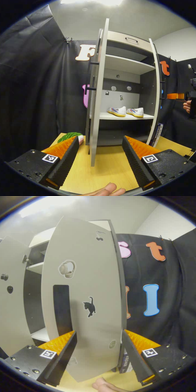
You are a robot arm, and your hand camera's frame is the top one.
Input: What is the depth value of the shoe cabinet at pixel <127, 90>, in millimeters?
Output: 777 mm, roughly.
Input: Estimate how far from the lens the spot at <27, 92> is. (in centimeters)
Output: It's roughly 46.6 cm from the lens.
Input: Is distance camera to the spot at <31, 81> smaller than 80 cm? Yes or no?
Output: Yes
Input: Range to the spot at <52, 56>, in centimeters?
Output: Looks like 70.5 cm.
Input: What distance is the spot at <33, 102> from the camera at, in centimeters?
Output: Roughly 55.4 cm.
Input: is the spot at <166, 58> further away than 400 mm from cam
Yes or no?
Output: Yes
